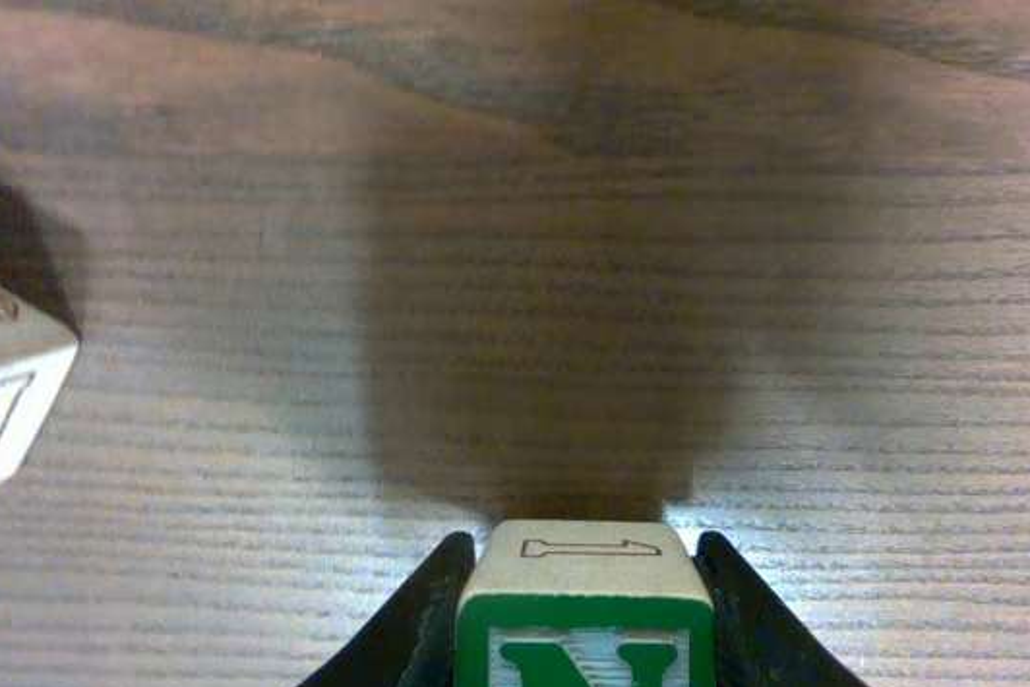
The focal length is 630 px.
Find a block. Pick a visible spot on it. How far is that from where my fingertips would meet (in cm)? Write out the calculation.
Where the fingertips would meet: pixel (567, 571), depth ≈ 9.5 cm
Block: pixel (583, 608), depth ≈ 7.1 cm
Ahead = object depth - fingertip depth = 7.1 - 9.5 = -2.4 cm
Right of the fingertips ≈ 0.2 cm
Down from the fingertips ≈ -0.4 cm
Distance = √(ahead² + right² + down²) = √((-2.4)² + 0.2² + (-0.4)²) = 2.4 cm
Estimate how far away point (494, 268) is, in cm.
9.9
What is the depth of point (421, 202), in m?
0.10
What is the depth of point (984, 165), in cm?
9.7
